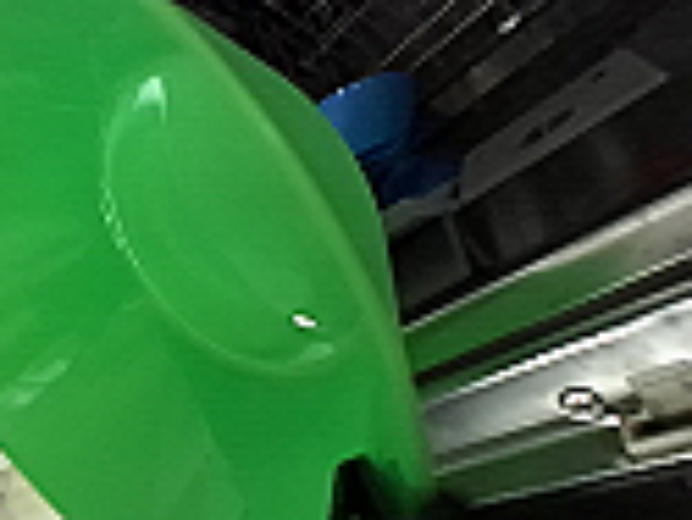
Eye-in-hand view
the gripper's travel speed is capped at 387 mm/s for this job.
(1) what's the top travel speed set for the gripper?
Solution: 387 mm/s
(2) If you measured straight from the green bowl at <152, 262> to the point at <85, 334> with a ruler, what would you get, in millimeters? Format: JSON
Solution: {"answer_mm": 40}
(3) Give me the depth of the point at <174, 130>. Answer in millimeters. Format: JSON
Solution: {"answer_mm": 170}
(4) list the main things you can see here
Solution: shiny green bowl, blue dish-like item, wire rack, metal edging
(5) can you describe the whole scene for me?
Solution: a glossy green bowl fills the left side of the view, very close to the camera. behind it is a dark space with thin wire racks and a blue item, and metallic strips run along the right side. the picture is tilted and a bit blurry.
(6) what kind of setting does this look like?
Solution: it looks like the inside of an open dishwasher, with a dark interior and shiny metal edges.
